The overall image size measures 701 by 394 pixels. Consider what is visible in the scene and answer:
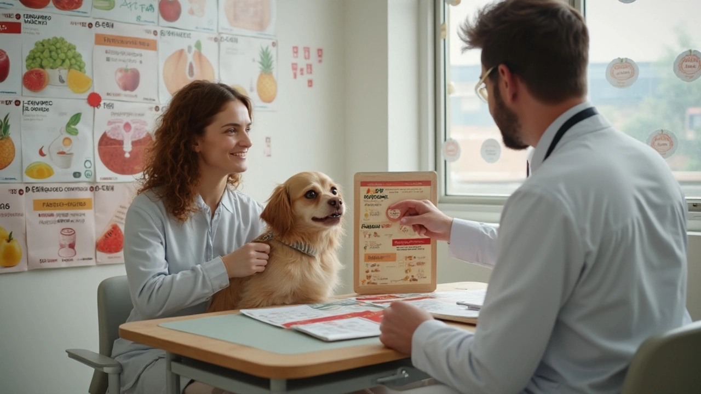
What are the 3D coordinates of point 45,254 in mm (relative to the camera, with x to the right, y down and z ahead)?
(-1195, 224, 2604)

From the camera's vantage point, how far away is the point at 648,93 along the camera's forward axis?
2598mm

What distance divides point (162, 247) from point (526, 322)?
47.0 inches

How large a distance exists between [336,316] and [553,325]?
64cm

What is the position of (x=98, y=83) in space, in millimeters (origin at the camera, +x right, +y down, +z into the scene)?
(-1036, -465, 2727)

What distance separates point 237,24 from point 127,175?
90 cm

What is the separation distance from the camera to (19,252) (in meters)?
2.54

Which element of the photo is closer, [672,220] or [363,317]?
[672,220]

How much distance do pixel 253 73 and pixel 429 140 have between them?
3.18 ft

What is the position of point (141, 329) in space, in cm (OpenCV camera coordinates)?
(-49, 31, 156)

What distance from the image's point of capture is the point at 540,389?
119 cm

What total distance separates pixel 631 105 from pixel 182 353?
2.07 meters

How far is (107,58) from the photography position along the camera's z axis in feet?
9.01

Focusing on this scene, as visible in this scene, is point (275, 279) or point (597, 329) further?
point (275, 279)

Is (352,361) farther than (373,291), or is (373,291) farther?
(373,291)

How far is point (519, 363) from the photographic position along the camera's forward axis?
110 cm

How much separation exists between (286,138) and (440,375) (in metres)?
2.27

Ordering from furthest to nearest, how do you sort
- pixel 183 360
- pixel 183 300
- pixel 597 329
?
pixel 183 300 → pixel 183 360 → pixel 597 329

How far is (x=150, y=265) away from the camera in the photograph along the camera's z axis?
1.87 meters

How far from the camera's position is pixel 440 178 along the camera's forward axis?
349 centimetres

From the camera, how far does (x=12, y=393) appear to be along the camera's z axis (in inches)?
100

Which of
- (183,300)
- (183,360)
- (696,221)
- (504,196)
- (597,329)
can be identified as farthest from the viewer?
(504,196)

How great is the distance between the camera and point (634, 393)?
1.03m
